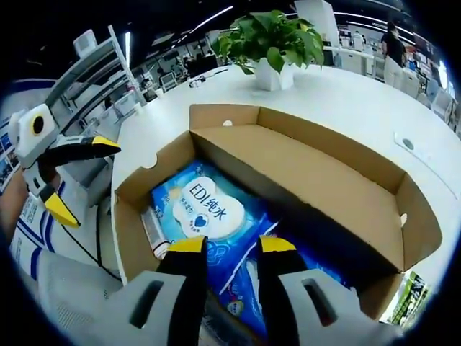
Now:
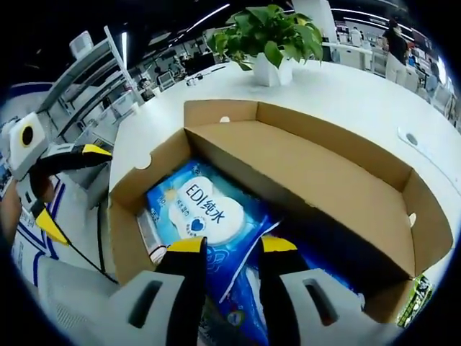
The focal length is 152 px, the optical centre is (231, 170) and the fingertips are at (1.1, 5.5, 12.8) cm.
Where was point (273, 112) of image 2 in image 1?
[273, 116]
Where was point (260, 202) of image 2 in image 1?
[259, 200]
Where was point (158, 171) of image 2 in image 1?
[163, 171]
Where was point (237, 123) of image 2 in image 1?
[239, 127]
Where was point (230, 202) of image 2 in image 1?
[232, 201]
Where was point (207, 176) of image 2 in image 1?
[210, 176]
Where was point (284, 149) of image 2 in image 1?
[283, 152]
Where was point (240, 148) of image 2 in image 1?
[243, 151]
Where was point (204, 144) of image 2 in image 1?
[209, 146]
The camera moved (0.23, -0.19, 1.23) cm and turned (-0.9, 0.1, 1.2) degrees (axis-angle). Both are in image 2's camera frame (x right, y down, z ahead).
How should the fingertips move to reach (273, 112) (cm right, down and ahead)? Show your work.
Match in image 1: (273, 116)
Lens distortion: small
Corrected for the turn = (273, 116) rotated by (0.9, -0.1, -1.2) degrees = (272, 112)
Disparity in x = 272 - 273 = -1 px, too small to triangulate
Estimated depth ≈ 25.1 cm
Right of the camera ≈ 7.6 cm
Down from the camera ≈ -10.5 cm
From the fingertips = (right, down, depth) - fingertips = (7.6, -10.5, 25.1) - (1.1, 5.5, 12.8) = (6.5, -16.0, 12.3) cm
Between the fingers? no
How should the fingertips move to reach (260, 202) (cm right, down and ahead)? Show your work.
Match in image 1: (259, 200)
Lens distortion: small
Corrected for the turn = (259, 200) rotated by (0.9, -0.1, -1.2) degrees = (259, 197)
Disparity in y = 197 - 202 = -5 px, too small to triangulate
Estimated depth ≈ 14.1 cm
Right of the camera = (x - centre x) × depth / focal length = (260 - 231) × 14.1 / 152 = 2.7 cm
Down from the camera = (y - centre y) × depth / focal length = (202 - 170) × 14.1 / 152 = 3.0 cm
From the fingertips = (right, down, depth) - fingertips = (2.7, 3.0, 14.1) - (1.1, 5.5, 12.8) = (1.6, -2.5, 1.3) cm
Between the fingers? no
